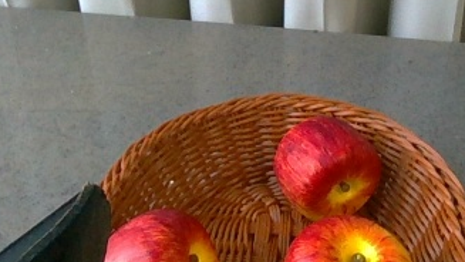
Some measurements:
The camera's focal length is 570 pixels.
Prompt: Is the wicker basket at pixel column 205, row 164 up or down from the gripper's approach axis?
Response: Shift down.

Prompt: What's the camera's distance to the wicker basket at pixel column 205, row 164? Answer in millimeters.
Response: Approximately 430 mm.

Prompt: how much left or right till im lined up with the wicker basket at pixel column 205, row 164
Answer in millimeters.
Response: Approximately 66 mm to the left.

